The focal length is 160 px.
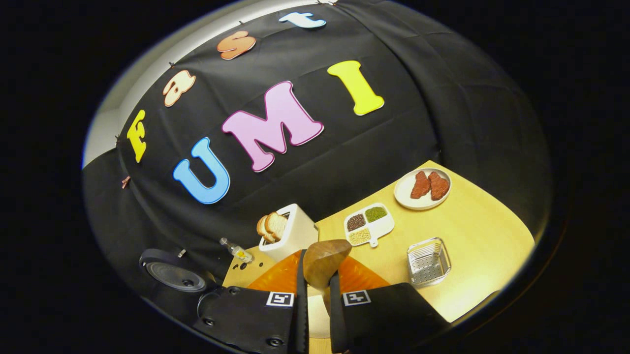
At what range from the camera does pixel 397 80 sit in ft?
1.899

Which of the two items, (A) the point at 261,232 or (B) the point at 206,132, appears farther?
(B) the point at 206,132

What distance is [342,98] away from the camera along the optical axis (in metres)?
0.584

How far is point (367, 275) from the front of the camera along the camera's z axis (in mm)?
83

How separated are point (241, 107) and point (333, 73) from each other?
430mm

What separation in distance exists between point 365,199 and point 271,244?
16.28 inches

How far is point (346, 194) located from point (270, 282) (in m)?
0.681

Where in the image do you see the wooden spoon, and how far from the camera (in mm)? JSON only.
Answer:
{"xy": [325, 260], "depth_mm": 86}

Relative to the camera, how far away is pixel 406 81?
22.96 inches

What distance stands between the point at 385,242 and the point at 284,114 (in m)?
0.619

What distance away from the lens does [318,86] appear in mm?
551

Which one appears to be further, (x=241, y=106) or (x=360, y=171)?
(x=360, y=171)

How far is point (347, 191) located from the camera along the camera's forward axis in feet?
2.396

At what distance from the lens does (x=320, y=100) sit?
574mm

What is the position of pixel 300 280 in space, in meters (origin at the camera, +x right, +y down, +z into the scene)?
(-0.010, 0.073, 0.082)

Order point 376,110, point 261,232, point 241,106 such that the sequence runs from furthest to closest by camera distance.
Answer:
point 376,110, point 241,106, point 261,232

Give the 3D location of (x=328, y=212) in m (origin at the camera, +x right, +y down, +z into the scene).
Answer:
(0.060, 0.177, 0.753)

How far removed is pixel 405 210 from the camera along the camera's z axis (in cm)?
44.8
